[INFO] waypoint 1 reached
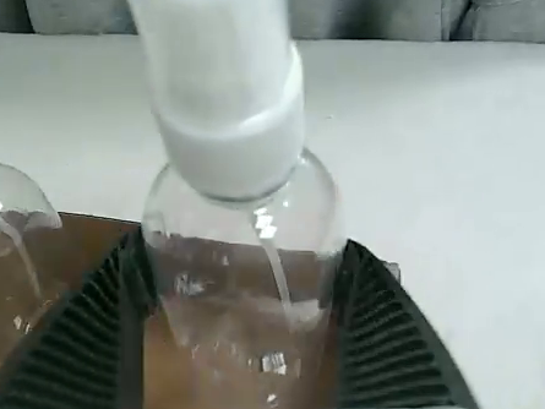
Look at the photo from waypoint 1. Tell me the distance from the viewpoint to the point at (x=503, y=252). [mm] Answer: 265
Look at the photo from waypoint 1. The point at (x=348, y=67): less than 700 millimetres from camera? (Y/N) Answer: Y
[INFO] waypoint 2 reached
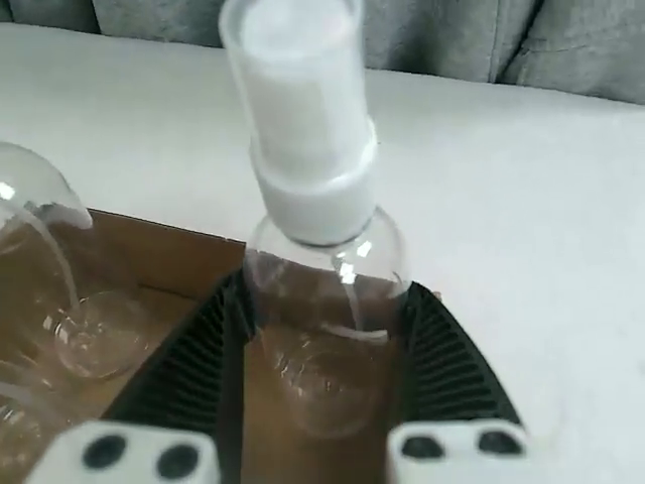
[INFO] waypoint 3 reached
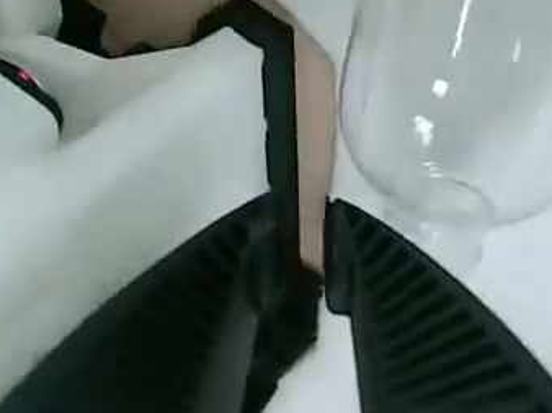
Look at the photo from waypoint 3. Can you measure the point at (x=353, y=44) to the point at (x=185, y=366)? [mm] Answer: 90
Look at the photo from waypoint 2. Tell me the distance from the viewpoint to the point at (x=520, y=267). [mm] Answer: 226
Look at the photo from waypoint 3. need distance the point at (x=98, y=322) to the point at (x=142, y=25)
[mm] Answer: 107
